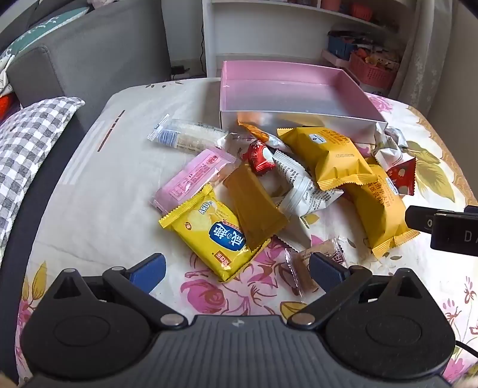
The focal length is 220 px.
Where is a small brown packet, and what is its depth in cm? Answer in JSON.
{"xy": [301, 264], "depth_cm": 20.2}
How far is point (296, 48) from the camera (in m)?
1.01
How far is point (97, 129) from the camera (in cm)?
32.7
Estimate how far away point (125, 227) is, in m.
0.23
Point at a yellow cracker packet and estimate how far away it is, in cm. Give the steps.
Position in the image: (208, 232)
Edge pixels: (183, 203), (248, 262)
Size in the image = sqrt((248 - 183)^2 + (262 - 203)^2) = 88 px
True size: about 8.5 cm
Depth = focal length * true size / size in the image = 220 * 8.5 / 88 = 21.2 cm
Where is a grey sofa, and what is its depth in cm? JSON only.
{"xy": [90, 59], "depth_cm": 37.4}
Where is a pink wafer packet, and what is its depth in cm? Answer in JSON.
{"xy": [193, 175], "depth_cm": 23.5}
